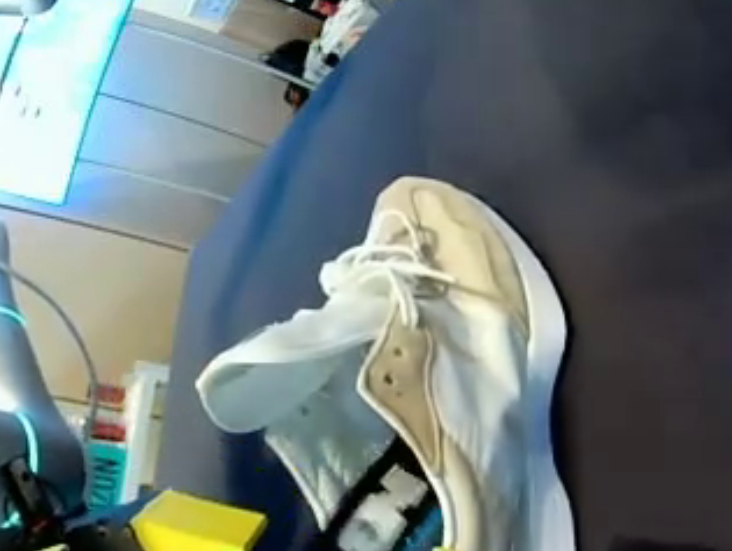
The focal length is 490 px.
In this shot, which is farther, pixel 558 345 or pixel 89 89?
pixel 89 89

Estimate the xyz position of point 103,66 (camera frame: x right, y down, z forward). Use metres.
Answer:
(-1.003, -0.923, 1.699)

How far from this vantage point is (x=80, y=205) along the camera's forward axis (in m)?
2.001

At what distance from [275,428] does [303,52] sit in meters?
2.806

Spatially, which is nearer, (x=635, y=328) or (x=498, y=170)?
(x=635, y=328)

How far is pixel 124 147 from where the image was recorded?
2.259 metres

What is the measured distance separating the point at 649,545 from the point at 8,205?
2407 millimetres

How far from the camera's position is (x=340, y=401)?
0.712 ft

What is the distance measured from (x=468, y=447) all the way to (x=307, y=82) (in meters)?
2.537

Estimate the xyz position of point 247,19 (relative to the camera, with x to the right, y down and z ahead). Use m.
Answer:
(-0.643, -1.668, 2.789)

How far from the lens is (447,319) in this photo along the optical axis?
0.696 feet

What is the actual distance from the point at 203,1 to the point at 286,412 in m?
3.177

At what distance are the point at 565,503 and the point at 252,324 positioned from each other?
1.612 feet

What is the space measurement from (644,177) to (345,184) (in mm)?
334

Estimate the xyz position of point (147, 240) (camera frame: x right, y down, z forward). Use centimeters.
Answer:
(-101.9, -19.2, 217.0)

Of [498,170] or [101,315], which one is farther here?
[101,315]

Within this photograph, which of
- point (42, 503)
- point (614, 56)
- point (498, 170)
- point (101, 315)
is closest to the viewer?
point (42, 503)

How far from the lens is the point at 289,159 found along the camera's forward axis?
682 millimetres

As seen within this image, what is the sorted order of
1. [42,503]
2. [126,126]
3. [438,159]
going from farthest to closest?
1. [126,126]
2. [438,159]
3. [42,503]

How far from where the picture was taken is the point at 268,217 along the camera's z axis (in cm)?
68.5

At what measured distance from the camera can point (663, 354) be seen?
0.190 metres

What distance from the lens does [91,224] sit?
202.5 centimetres

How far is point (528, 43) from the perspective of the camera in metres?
0.321
